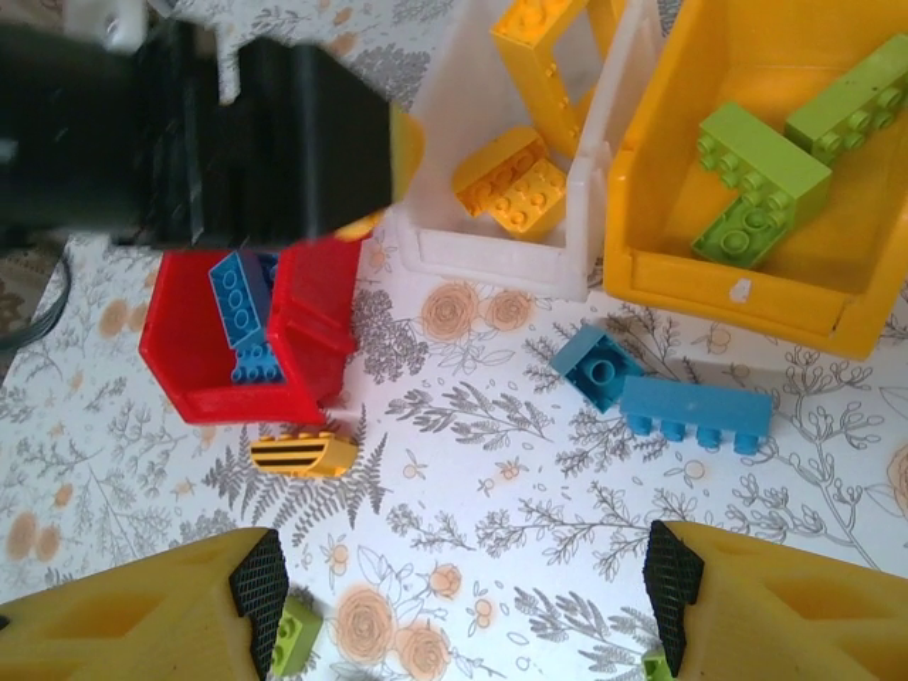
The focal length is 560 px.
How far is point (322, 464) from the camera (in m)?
0.334
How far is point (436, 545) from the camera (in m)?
0.314
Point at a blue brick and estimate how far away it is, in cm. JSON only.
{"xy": [590, 362], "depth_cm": 28.6}
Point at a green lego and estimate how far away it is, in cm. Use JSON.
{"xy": [866, 100], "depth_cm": 25.9}
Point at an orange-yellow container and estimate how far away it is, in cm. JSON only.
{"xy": [763, 56], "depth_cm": 30.7}
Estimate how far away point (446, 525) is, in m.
0.315
